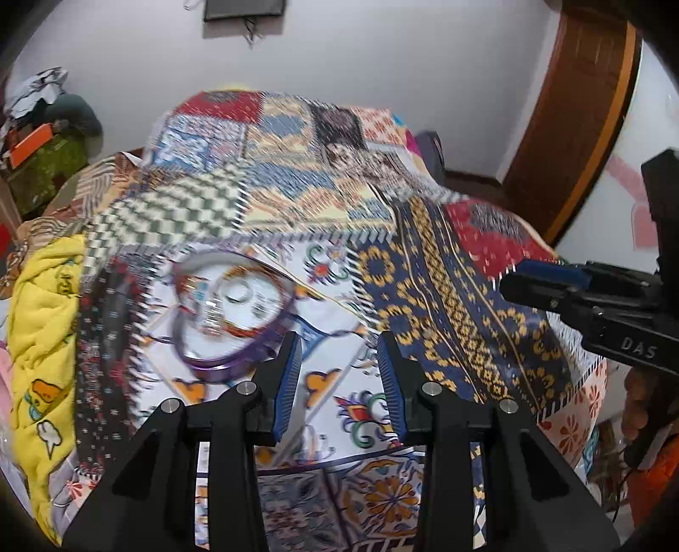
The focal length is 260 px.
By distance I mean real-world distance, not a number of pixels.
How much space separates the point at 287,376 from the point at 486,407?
71 mm

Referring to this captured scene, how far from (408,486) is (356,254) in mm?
215

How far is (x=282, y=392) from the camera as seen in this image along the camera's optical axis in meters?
0.08

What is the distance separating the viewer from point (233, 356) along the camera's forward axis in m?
0.15

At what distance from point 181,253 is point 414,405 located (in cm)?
23.7

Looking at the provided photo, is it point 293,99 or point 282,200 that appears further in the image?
point 293,99

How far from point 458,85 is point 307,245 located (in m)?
1.75

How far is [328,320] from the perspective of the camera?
21.8 centimetres

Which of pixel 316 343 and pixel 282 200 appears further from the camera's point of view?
pixel 282 200

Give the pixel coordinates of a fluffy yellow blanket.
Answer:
(43, 322)

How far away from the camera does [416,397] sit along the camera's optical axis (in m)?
0.07

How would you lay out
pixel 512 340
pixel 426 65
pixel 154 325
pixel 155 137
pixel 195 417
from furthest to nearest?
pixel 426 65 → pixel 155 137 → pixel 512 340 → pixel 154 325 → pixel 195 417

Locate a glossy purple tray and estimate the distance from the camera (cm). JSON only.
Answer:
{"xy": [221, 361], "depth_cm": 15.0}

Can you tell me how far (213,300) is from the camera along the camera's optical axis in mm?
180

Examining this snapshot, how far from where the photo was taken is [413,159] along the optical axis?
0.70 meters

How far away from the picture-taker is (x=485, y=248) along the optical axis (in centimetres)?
29.4

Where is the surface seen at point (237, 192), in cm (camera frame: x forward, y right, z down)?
(27.4, -11.9, -9.3)

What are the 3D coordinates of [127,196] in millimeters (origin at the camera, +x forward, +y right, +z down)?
(346, -393, -142)

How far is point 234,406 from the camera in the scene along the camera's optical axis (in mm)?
67
